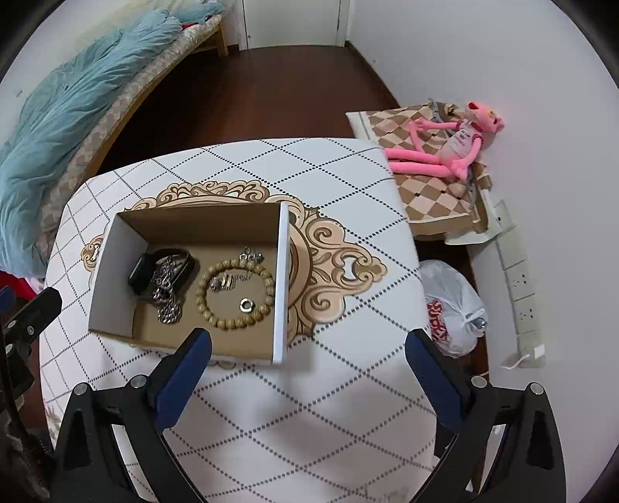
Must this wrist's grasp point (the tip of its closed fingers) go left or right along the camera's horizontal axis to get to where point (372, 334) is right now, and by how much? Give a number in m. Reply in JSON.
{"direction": "right", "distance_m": 0.061}

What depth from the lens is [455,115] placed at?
547 millimetres

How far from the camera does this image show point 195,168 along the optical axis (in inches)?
11.31

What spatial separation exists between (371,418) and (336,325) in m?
0.10

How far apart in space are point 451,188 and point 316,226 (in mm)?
545

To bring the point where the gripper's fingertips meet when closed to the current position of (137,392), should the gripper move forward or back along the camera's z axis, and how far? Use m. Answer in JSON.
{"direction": "back", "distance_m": 0.071}

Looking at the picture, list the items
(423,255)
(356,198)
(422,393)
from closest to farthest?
(422,393) → (356,198) → (423,255)

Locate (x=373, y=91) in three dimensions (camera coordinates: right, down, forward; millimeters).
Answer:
(407, -1054, 1149)

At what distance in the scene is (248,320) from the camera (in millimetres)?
212

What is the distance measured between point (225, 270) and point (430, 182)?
58.8 cm

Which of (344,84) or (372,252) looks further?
(344,84)

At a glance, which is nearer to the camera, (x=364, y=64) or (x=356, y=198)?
(x=356, y=198)

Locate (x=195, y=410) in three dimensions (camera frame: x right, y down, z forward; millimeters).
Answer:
(-109, 144, 182)

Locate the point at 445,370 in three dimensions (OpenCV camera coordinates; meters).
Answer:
(0.052, 0.041, 0.073)

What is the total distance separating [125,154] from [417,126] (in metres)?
1.38

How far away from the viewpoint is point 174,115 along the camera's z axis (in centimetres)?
102.9

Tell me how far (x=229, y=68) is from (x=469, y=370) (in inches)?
86.89

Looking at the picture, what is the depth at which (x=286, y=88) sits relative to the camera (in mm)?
1121

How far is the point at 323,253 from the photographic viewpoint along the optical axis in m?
0.24

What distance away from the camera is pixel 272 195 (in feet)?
0.89

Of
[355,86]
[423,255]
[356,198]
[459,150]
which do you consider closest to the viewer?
[356,198]

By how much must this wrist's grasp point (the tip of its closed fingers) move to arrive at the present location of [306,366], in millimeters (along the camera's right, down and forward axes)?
(-2, 58, 75)

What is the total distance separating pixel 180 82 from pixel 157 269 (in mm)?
1836

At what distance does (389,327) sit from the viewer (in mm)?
218

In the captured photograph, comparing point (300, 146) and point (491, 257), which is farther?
point (491, 257)

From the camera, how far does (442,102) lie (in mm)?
625

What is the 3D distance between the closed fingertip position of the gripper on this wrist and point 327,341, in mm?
93
